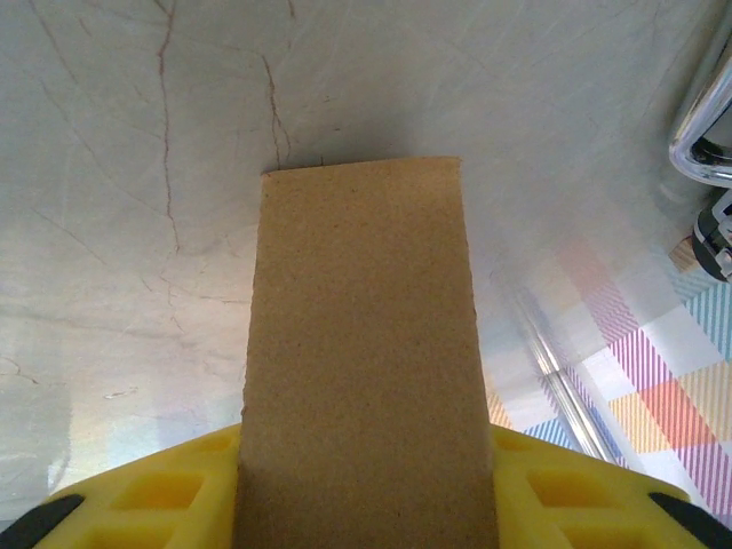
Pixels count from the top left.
Guess how far the cardboard at (360, 342) is from the lens.
A: 5 centimeters
B: 7 centimeters
B
Less than 4 centimeters between the lens and the spot at pixel (435, 398)?
A: Yes
B: No
B
The spot at pixel (174, 90) is how far from the camera?
A: 7 centimeters
B: 15 centimeters
A
Need depth of the spot at pixel (29, 249) from the camera.
A: 5 centimeters
B: 3 centimeters
C: 9 centimeters
C
